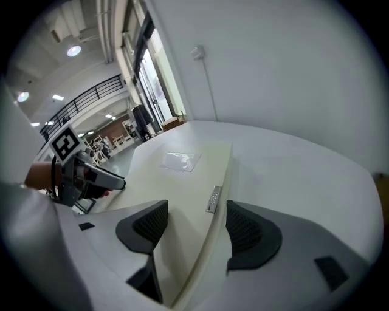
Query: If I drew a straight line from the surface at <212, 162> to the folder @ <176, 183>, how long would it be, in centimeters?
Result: 5.9
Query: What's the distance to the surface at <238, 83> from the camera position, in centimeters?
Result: 38.8
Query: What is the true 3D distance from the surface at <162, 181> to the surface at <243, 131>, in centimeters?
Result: 41.0
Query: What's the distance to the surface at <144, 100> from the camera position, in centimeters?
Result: 272.1
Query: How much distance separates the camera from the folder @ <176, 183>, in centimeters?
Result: 12.8
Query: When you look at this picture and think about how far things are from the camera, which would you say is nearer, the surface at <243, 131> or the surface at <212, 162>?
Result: surface at <212, 162>
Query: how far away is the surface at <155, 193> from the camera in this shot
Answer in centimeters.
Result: 12.4
